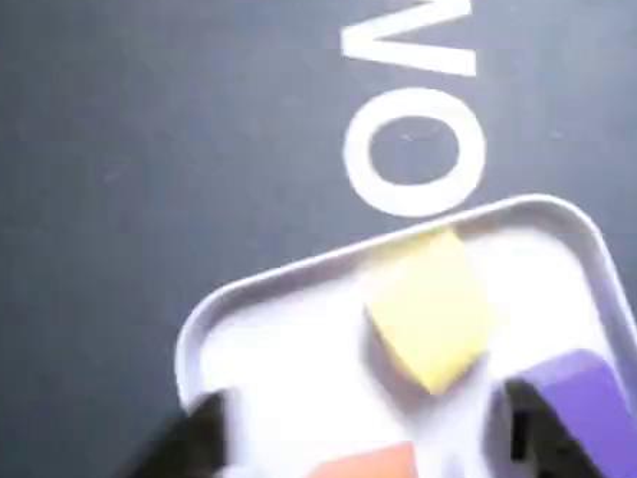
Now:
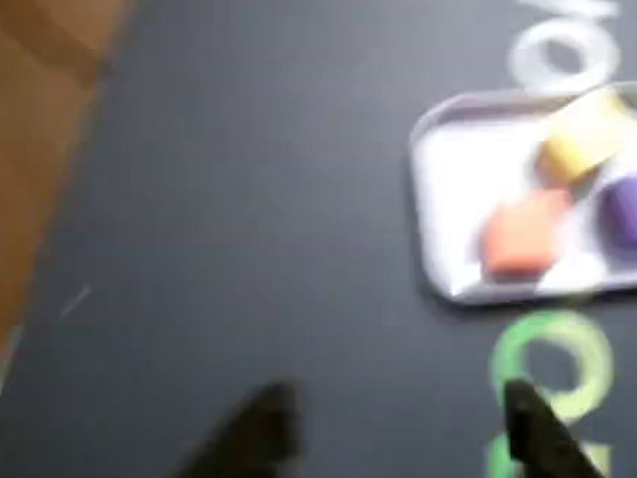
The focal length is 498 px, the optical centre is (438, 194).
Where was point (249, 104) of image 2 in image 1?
out of view
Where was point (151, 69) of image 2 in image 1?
out of view
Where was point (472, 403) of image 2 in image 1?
out of view
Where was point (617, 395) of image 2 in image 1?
out of view
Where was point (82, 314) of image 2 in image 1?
out of view
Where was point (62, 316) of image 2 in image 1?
out of view
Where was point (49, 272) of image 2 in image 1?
out of view
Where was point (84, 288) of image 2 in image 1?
out of view
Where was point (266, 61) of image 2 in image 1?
out of view
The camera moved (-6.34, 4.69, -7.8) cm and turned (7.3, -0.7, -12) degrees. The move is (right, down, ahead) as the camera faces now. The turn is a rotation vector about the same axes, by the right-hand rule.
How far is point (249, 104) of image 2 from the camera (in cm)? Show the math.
In image 1: out of view, so can't triangulate
Depth by eye ≈ 21.3 cm
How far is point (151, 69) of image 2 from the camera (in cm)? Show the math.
In image 1: out of view, so can't triangulate
Depth by eye ≈ 21.3 cm
